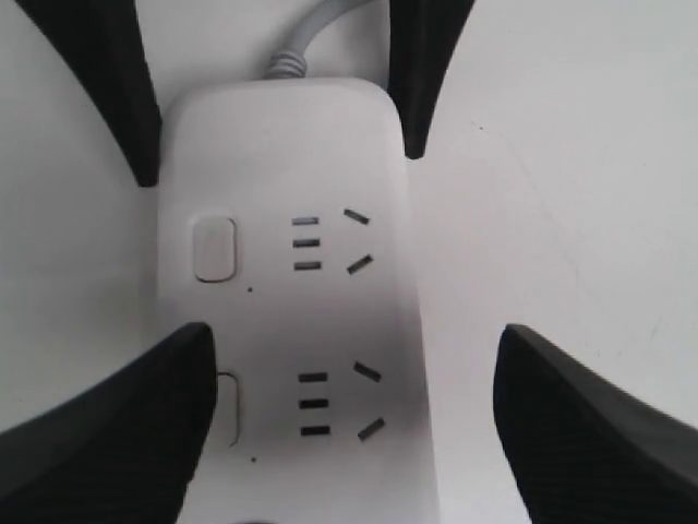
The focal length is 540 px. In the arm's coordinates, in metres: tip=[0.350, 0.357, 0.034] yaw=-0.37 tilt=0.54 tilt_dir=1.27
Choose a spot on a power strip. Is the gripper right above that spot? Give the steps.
Power strip: at (285, 221)
Spot straight below the gripper: (355, 383)
Offset right in the image ≈ -0.020 m
Offset up in the image ≈ 0.043 m
Image right, in the arm's axes = (cos(yaw), sin(yaw)) = (cos(-0.37), sin(-0.37)) = (0.932, -0.362)
Image up, in the arm's axes = (-sin(yaw), cos(yaw)) = (0.362, 0.932)
Move = offset right × image right + offset up × image up = -0.020 × (0.932, -0.362) + 0.043 × (0.362, 0.932) = (-0.003, 0.047) m
Target = tip + move = (0.350, 0.357) + (-0.003, 0.047) = (0.347, 0.404) m
Distance to move = √((-0.003)² + 0.047²) = 0.047 m
Lined up (within 0.02 m)? 0.047 ≥ 0.02, so no
